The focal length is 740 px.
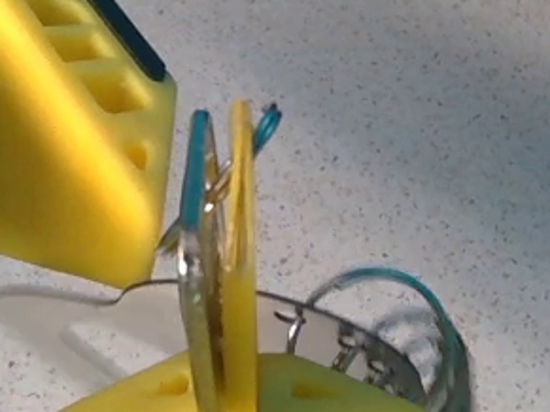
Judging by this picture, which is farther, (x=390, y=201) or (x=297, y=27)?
(x=297, y=27)

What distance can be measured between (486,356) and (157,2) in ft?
1.26

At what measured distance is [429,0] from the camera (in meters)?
0.58

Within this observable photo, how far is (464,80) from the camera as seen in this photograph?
53.8cm

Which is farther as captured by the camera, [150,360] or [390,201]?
[390,201]

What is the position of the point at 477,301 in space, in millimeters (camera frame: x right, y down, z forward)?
(118, 55, 451)

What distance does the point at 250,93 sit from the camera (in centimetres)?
55.1

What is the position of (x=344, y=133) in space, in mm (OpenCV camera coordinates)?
(49, -52, 523)

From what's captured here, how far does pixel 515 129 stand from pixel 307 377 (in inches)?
18.13

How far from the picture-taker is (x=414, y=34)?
1.858 feet

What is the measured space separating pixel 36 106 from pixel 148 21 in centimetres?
50.1

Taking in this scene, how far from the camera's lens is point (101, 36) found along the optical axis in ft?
0.43

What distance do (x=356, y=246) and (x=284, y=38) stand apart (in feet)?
0.63

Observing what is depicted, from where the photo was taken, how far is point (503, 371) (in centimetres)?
42.8

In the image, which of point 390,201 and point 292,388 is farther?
point 390,201

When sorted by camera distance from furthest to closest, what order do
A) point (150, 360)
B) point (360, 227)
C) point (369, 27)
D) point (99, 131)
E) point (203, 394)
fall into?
point (369, 27), point (360, 227), point (150, 360), point (99, 131), point (203, 394)

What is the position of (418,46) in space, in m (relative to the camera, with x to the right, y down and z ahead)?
(0.109, -0.122, 0.560)

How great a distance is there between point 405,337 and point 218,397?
0.38 meters

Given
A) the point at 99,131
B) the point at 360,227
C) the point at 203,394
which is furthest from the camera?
the point at 360,227

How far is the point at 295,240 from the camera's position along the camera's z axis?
0.48m

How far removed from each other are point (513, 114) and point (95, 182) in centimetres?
44.9

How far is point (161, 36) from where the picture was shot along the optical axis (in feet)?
1.94

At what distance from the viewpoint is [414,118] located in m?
0.53
